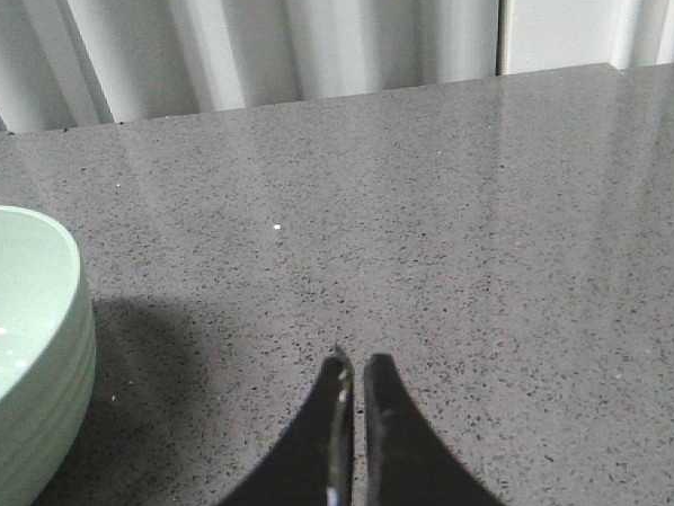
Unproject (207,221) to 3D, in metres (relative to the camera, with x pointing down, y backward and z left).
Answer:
(-0.025, -0.447, 0.104)

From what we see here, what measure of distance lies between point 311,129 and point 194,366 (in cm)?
32.0

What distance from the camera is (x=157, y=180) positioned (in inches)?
20.26

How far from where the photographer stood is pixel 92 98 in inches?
25.94

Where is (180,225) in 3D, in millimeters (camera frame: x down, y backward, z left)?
(-22, -446, 125)

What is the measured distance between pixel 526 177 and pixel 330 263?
0.181m

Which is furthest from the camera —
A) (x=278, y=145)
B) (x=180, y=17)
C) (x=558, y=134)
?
(x=180, y=17)

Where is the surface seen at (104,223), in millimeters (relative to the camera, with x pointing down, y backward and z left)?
(-24, -463, 192)

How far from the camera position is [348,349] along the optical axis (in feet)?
1.034

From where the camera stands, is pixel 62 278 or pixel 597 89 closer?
pixel 62 278

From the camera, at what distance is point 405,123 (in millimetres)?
551

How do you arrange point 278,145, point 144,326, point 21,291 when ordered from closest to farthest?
1. point 21,291
2. point 144,326
3. point 278,145

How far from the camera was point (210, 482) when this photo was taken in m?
0.260

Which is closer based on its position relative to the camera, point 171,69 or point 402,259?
point 402,259

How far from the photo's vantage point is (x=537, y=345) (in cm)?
30.1

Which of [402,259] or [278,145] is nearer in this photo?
[402,259]

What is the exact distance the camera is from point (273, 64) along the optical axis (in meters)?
0.629

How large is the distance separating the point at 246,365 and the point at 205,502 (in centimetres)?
7.9

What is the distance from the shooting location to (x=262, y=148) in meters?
0.546

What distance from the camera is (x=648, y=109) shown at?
19.94 inches

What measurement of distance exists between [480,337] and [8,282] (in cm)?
26.3

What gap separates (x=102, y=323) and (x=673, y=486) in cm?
32.4

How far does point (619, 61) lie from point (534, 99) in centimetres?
11.8
